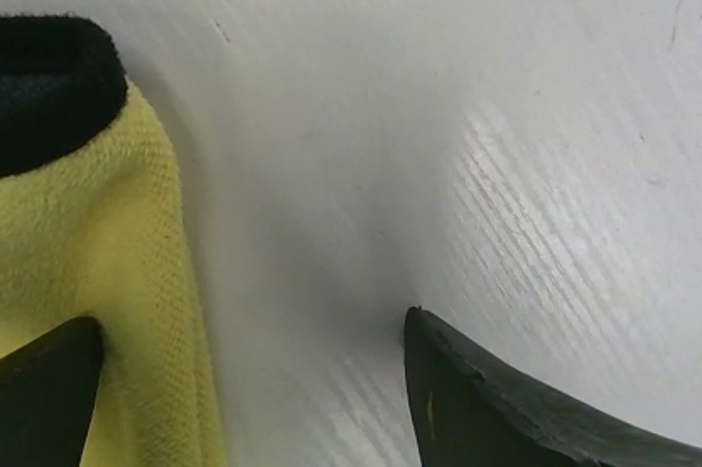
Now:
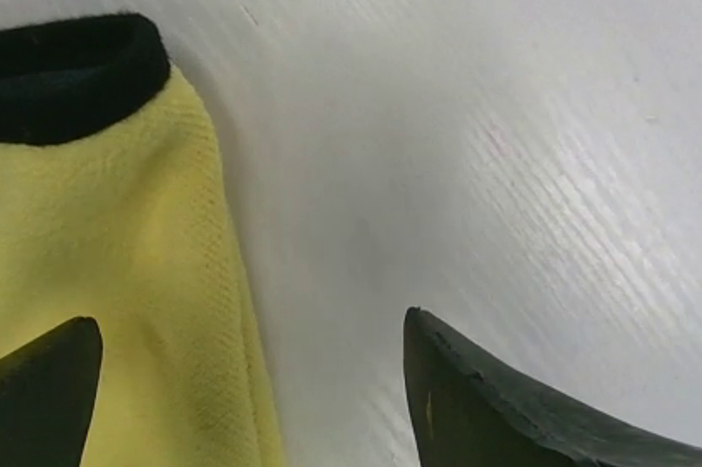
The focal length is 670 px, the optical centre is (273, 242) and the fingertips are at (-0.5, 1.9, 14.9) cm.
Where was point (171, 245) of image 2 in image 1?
[120, 282]
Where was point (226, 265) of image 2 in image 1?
[180, 304]
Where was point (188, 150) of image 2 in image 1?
[144, 181]
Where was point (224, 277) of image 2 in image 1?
[176, 318]
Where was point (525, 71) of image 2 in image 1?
[523, 119]
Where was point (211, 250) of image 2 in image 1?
[164, 288]
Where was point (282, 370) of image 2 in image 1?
[235, 418]
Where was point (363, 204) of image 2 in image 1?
[333, 249]
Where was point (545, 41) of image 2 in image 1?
[550, 85]
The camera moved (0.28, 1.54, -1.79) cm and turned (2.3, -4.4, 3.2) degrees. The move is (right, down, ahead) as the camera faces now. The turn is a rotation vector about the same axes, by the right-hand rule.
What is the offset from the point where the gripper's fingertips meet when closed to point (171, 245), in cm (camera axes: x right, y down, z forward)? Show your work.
Match in image 1: (120, 282)
Lens distortion: small
With the camera's turn undone = (120, 282) rotated by (-2.3, 4.4, -3.2) degrees = (176, 315)
Parallax in y = 315 - 245 = 70 px
Pixels from centre = 315 - 242 = 73 px
Depth = (focal length * move down - pixels from centre * move ahead) / parallax = (670 * 1.54 - 73 * (-1.79)) / 70 = (1031.8 - (-130.67)) / 70 = 1162.47 / 70 = 16.6 cm
Right of the camera = (x - centre x) * depth / focal length = (171 - 273) * 16.6 / 670 = -2.5 cm
Down from the camera = (y - centre y) * depth / focal length = (245 - 242) * 16.6 / 670 = 0.1 cm
From the fingertips = (right, down, depth) - fingertips = (-2.5, 0.1, 16.6) - (-0.5, 1.9, 14.9) = (-2.0, -1.8, 1.7) cm
Is that point where the fingertips would close? no
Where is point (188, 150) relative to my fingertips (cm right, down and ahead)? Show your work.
Match in image 1: (144, 181)
Lens distortion: small
With the camera's turn undone = (144, 181) rotated by (-2.3, 4.4, -3.2) degrees = (195, 214)
Parallax in y = 214 - 150 = 64 px
Pixels from centre = 214 - 242 = -28 px
Depth = (focal length * move down - pixels from centre * move ahead) / parallax = (670 * 1.54 - (-28) * (-1.79)) / 64 = (1031.8 - 50.12) / 64 = 981.68 / 64 = 15.3 cm
Right of the camera = (x - centre x) * depth / focal length = (188 - 273) * 15.3 / 670 = -1.9 cm
Down from the camera = (y - centre y) * depth / focal length = (150 - 242) * 15.3 / 670 = -2.1 cm
From the fingertips = (right, down, depth) - fingertips = (-1.9, -2.1, 15.3) - (-0.5, 1.9, 14.9) = (-1.4, -4.0, 0.4) cm
Is that point where the fingertips would close? no
